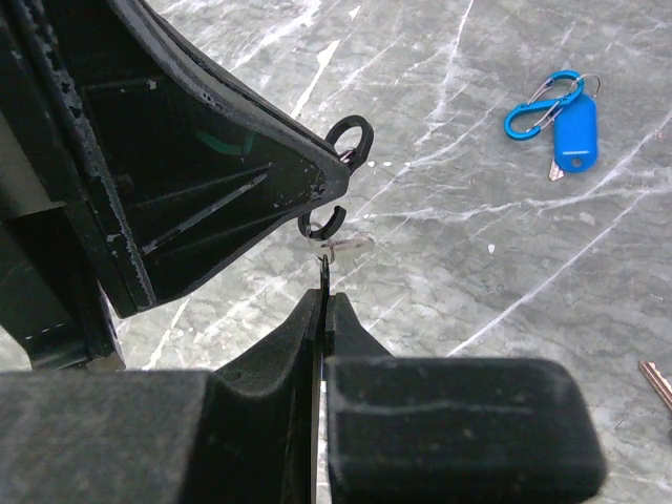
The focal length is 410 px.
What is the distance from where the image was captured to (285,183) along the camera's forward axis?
130mm

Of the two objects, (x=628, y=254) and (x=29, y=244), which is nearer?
(x=29, y=244)

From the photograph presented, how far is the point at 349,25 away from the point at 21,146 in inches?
10.91

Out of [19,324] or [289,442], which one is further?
[19,324]

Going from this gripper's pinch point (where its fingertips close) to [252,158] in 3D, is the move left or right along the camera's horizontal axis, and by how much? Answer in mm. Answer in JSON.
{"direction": "left", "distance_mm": 22}

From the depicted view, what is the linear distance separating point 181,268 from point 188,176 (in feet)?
0.086

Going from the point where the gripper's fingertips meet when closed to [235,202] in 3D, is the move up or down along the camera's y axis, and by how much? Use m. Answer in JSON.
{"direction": "up", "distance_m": 0.030}

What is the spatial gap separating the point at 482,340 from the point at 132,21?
0.223 meters

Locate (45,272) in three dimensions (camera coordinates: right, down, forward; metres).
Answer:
(-0.056, 0.004, 0.076)

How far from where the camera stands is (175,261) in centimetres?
11.0

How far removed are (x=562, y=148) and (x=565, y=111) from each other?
2.2 centimetres

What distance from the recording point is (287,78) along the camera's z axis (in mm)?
302

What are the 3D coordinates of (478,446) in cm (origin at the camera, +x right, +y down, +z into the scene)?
(1.0, 1.4, 3.0)

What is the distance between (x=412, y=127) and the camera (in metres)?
0.269

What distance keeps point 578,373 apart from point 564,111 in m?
0.149

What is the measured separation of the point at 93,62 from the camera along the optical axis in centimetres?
7.2

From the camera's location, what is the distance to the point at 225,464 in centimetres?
3.6

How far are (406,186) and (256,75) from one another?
147mm

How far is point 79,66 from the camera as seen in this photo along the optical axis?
7.1 centimetres

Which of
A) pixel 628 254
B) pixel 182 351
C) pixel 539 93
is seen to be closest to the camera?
pixel 628 254

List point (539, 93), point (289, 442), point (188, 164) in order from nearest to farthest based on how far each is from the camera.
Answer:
point (289, 442)
point (188, 164)
point (539, 93)

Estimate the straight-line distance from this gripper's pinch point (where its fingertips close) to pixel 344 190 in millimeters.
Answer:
39

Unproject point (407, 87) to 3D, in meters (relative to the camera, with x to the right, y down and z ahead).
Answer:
(0.043, -0.108, 0.275)

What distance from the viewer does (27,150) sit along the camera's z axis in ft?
0.217

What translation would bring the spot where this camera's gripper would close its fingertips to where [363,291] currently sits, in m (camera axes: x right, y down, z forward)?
(0.016, 0.010, 0.110)

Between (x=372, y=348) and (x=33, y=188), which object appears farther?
(x=372, y=348)

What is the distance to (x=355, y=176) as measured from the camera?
27.4cm
